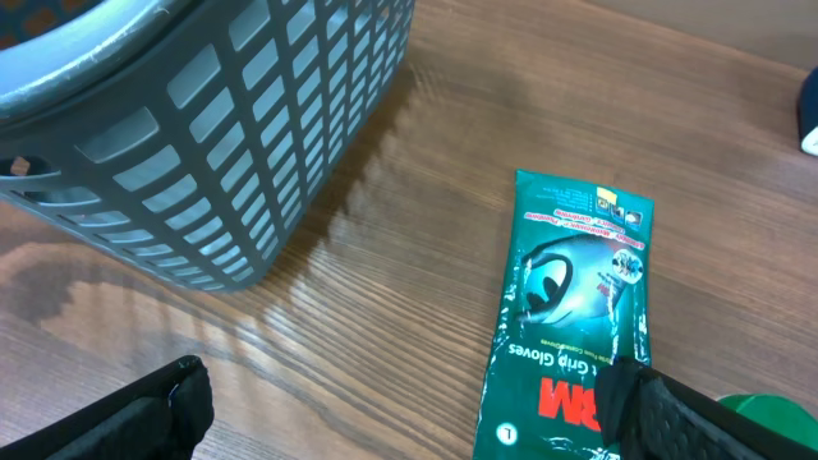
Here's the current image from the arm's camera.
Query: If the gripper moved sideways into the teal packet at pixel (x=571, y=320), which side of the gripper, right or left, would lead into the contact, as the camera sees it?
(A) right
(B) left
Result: A
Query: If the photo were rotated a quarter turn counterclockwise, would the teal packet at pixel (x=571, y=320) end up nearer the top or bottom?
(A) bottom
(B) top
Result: B
